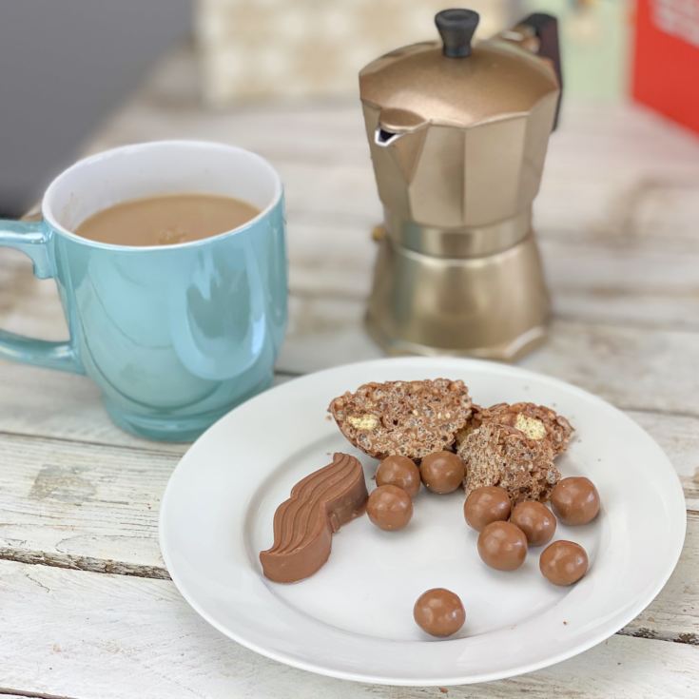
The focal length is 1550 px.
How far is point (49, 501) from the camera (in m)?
0.630
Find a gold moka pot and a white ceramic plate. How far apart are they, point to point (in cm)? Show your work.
Gold moka pot: pixel (462, 186), depth: about 64.2 cm
White ceramic plate: pixel (422, 552), depth: about 58.7 cm
Gap across the image: about 14.6 cm
Depth gap = 64.2 - 58.7 = 5.5 cm
Total distance = sqrt(gap across the image^2 + depth gap^2) = sqrt(14.6^2 + 5.5^2) = 15.6 cm
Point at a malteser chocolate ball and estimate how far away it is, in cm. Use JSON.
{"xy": [438, 612], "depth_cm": 54.3}
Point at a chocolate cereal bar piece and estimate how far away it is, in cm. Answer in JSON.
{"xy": [402, 417], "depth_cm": 62.5}
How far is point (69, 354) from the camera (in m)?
0.658
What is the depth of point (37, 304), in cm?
76.8
